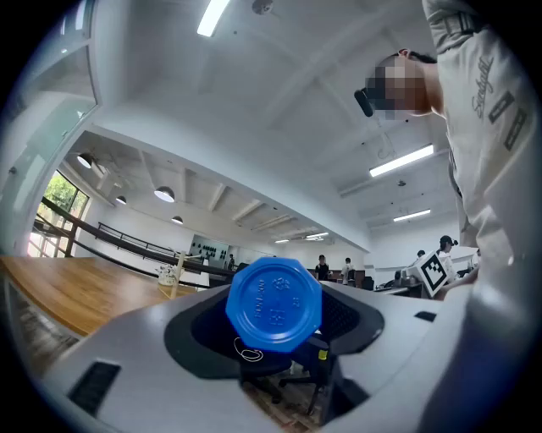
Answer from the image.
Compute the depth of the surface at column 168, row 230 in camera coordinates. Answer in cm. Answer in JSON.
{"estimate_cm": 547.7}
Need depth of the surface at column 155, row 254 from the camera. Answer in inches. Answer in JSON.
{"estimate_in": 40.7}
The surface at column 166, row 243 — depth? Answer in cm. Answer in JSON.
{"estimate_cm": 531.3}
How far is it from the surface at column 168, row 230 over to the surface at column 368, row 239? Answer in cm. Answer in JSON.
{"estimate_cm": 934.2}
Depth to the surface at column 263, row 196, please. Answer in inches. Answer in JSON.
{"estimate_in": 79.7}
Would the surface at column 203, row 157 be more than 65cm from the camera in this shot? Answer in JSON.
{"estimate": true}
